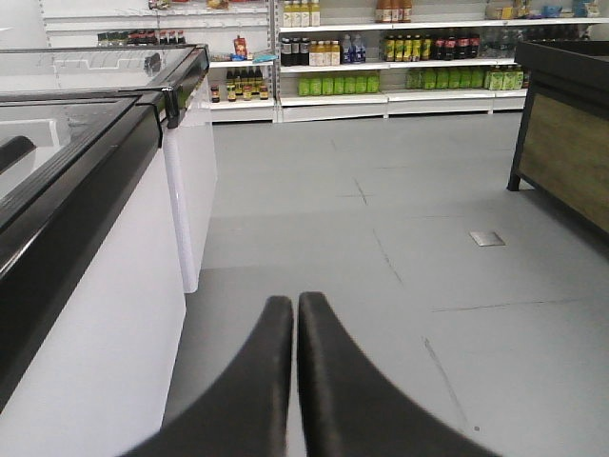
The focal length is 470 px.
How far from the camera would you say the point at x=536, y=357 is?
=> roughly 141.3 cm
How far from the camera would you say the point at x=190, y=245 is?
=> roughly 113.6 cm
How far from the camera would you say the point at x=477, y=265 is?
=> roughly 187.7 cm
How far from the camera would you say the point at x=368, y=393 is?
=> roughly 7.4 cm
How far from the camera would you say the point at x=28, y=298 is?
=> roughly 36.1 cm
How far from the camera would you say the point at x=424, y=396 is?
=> roughly 128.7 cm
